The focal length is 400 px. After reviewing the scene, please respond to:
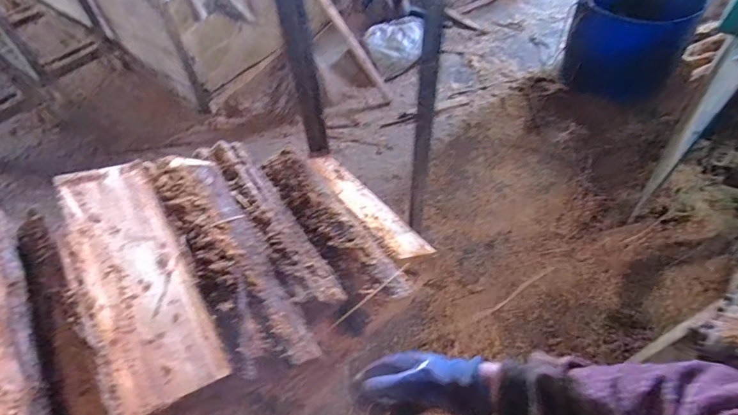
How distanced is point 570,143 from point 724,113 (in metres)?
0.795

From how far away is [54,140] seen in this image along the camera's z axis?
2048 mm

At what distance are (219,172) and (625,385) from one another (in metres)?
0.798

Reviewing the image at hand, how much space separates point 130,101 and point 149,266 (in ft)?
6.402

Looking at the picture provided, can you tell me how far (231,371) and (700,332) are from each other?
0.755 meters

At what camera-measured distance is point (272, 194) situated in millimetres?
903

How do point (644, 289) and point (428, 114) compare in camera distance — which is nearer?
point (428, 114)

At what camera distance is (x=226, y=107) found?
2060 millimetres

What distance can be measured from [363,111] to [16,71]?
1.739 metres

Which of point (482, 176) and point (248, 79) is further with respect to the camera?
point (248, 79)

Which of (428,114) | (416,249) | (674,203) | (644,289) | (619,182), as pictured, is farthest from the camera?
(619,182)

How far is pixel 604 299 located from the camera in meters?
1.517

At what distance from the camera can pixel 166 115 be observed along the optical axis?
82.42 inches

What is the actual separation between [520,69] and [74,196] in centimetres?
241.1

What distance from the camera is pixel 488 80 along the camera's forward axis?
2338 mm

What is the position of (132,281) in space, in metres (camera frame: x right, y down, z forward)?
(-0.371, 0.116, 0.629)

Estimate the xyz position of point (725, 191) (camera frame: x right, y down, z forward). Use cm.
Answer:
(164.4, -7.5, 184.9)

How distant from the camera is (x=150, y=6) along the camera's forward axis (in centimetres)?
170.8

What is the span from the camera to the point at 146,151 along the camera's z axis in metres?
2.016

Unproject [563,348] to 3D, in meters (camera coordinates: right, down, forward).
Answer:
(0.660, 0.478, 1.359)

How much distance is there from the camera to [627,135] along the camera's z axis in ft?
7.447

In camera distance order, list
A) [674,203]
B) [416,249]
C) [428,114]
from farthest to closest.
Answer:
1. [674,203]
2. [416,249]
3. [428,114]
